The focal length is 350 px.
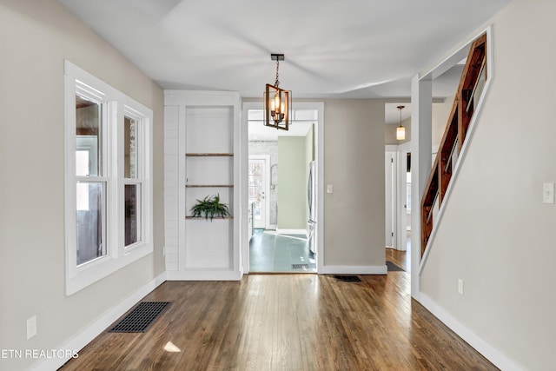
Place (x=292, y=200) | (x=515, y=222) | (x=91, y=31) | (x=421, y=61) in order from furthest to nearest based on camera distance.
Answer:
1. (x=292, y=200)
2. (x=421, y=61)
3. (x=91, y=31)
4. (x=515, y=222)

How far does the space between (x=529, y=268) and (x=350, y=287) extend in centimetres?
243

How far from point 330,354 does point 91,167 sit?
252 centimetres

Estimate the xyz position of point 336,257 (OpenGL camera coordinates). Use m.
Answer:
(0.85, -1.04, -5.07)

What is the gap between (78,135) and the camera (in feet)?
9.41

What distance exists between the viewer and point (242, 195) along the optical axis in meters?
4.96

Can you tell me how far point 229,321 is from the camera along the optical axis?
328 centimetres

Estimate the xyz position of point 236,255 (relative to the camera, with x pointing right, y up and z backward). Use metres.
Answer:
(-0.56, -0.94, -4.73)

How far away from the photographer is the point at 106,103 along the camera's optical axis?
129 inches

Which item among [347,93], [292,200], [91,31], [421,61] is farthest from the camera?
[292,200]

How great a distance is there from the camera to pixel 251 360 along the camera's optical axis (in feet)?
8.37

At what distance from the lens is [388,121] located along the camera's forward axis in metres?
7.13

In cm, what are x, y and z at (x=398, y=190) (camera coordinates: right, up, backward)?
(237, -10, -691)

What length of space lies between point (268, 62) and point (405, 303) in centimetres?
296

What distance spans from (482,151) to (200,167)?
3.48m

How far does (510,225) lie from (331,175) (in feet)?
9.33

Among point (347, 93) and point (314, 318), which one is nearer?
point (314, 318)

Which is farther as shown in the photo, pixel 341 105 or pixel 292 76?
pixel 341 105

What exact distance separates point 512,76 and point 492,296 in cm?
159

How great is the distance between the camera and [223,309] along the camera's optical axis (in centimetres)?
361

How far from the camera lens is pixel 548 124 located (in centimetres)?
210

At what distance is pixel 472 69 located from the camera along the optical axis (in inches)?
120

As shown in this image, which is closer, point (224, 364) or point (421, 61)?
point (224, 364)
